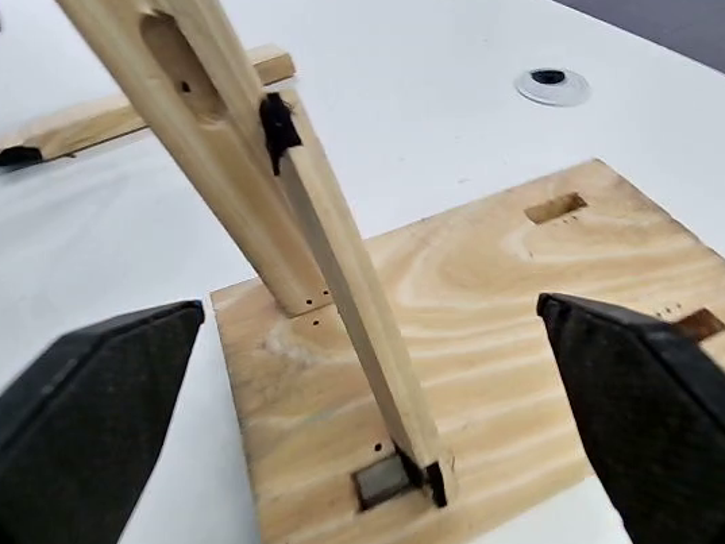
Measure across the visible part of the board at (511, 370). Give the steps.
Physical span ≈ 12.7 cm
Edge pixels: (455, 209), (554, 493)
Span in pixels = sqrt((554 - 455)^2 + (493 - 209)^2) = 301 px
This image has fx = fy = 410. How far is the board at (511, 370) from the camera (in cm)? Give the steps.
Distance from the camera = focal length * physical span / span in pixels = 410 * 12.7 / 301 = 17.3 cm
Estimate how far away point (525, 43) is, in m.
0.378
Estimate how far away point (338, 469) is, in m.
0.133
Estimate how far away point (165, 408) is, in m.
0.082
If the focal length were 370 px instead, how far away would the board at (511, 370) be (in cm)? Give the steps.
Distance from the camera = focal length * physical span / span in pixels = 370 * 12.7 / 301 = 15.6 cm
